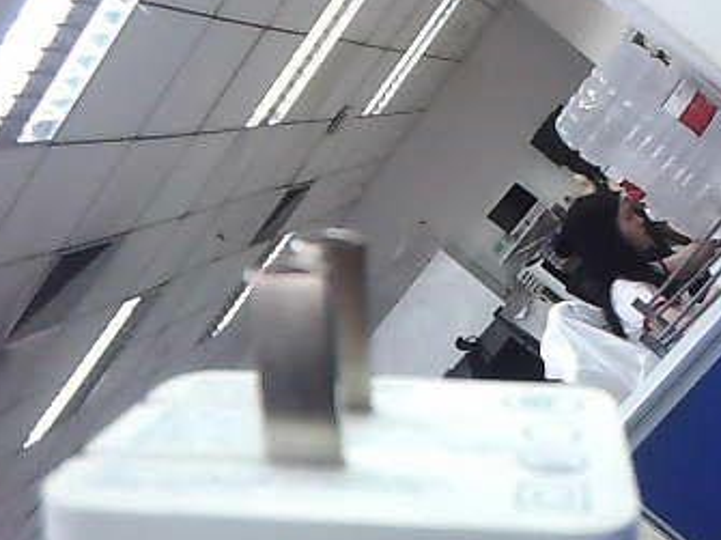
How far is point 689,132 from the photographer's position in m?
1.963

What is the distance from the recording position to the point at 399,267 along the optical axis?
5.655 meters

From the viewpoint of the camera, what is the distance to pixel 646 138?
199.6cm

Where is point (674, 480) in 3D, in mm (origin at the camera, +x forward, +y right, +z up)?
(660, 219, -147)

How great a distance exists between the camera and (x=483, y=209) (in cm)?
545.0

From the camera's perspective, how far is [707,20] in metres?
1.673

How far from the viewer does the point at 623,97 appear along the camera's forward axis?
199.3cm

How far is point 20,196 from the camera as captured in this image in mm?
3365

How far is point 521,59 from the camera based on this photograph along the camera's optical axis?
5.185 meters

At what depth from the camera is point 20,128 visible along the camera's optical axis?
10.221 feet
